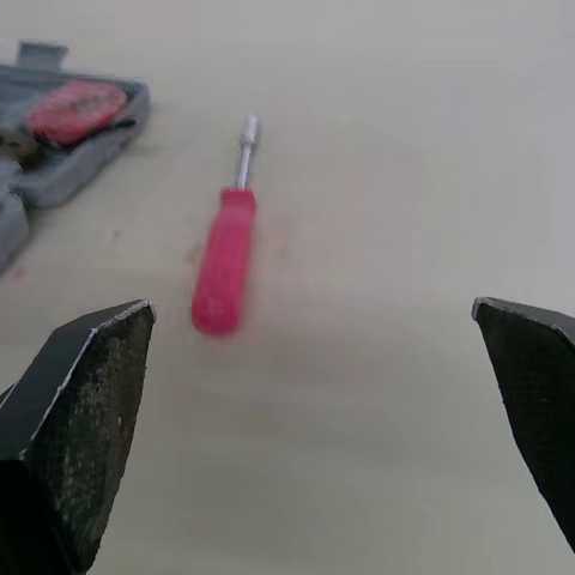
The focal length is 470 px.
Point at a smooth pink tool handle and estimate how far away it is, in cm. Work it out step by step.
Position in the image: (216, 306)
Opposite edges: (203, 257), (248, 265)
Size in the image = √((248 - 203)² + (265 - 257)²) = 46 px
Actual size ≈ 2.1 cm
Distance = focal length · actual size / size in the image = 470 · 2.1 / 46 = 21.5 cm
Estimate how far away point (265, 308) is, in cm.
20.6
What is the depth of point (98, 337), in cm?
7.3
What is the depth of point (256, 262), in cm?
22.6
